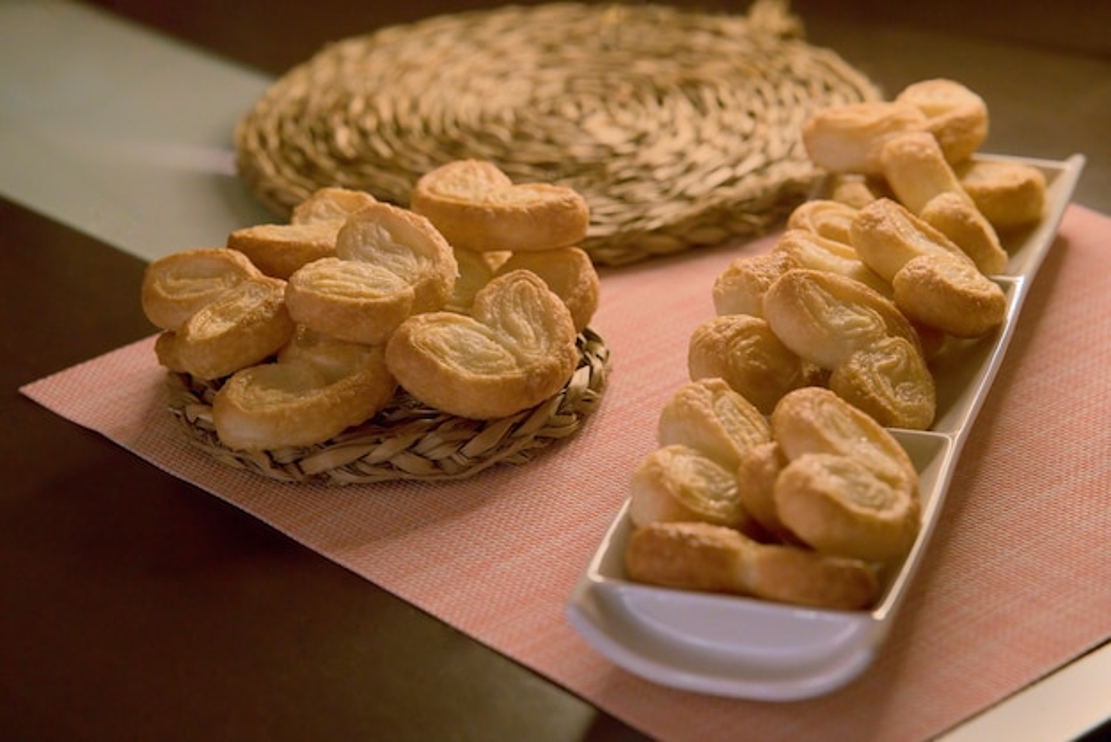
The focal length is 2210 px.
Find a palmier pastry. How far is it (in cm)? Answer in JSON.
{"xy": [746, 567], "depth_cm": 71.8}
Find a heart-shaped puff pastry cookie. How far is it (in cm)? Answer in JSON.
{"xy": [488, 350], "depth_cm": 85.8}
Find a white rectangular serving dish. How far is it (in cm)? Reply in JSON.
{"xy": [781, 629], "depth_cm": 71.3}
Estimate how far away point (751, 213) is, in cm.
109.5
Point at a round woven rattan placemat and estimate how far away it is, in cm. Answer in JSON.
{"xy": [409, 432], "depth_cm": 85.4}
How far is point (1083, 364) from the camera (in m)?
0.945
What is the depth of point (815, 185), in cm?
112.6
